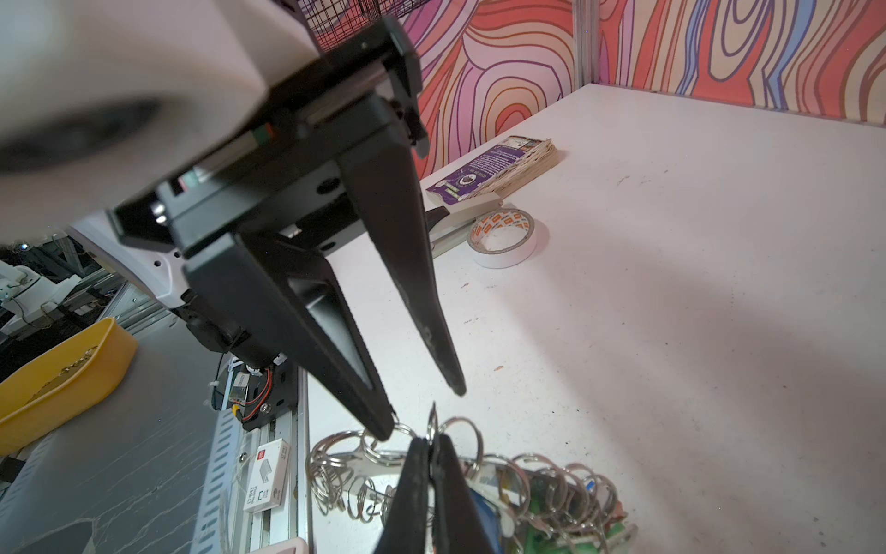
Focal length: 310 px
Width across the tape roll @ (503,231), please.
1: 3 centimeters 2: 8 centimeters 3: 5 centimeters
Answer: 2: 8 centimeters
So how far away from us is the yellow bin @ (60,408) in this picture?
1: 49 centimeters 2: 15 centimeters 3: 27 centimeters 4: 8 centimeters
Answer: 1: 49 centimeters
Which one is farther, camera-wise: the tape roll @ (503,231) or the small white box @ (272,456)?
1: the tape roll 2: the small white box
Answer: 1: the tape roll
